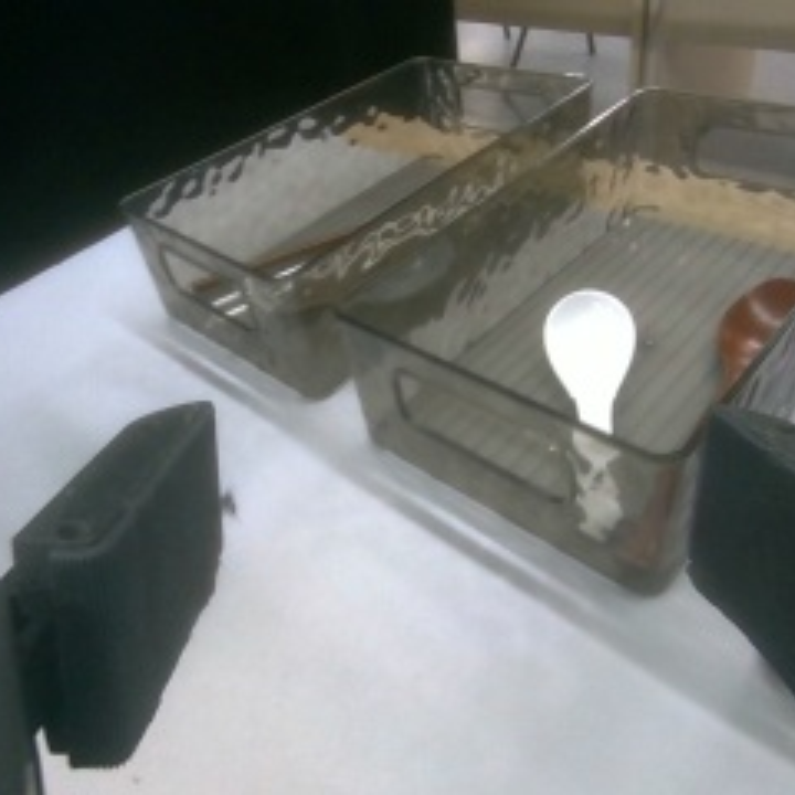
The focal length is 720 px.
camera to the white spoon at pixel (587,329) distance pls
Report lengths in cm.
34.7
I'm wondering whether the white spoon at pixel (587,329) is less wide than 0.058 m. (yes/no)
Yes.
